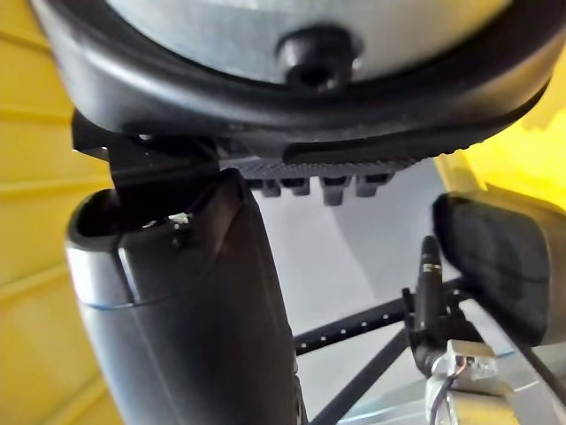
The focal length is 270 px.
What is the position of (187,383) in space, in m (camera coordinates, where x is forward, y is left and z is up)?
(0.062, 0.023, -0.039)

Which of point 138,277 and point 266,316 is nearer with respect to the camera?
point 138,277

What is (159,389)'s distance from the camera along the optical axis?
0.202 feet

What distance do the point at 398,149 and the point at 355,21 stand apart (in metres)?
0.033

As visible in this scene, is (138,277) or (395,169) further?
(395,169)

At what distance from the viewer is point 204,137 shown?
0.070 m

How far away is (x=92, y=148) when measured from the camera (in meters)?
0.068

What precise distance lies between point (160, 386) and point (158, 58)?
2.78 inches

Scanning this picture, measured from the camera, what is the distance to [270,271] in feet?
0.272

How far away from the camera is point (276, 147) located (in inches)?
2.72

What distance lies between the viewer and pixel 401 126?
6.2cm

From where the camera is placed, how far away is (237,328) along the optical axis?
6.7 centimetres

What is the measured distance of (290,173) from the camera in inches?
3.44

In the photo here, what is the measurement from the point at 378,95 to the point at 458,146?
27 mm

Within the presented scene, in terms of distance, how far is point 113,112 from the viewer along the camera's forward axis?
60 mm

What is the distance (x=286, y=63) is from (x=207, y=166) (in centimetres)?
3.1

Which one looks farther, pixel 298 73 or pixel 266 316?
pixel 266 316

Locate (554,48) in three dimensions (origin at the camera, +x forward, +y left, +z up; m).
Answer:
(0.052, -0.054, 0.034)

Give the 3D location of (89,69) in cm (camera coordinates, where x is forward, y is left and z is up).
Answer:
(5.3, 4.0, 2.9)

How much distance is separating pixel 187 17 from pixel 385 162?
0.187 ft
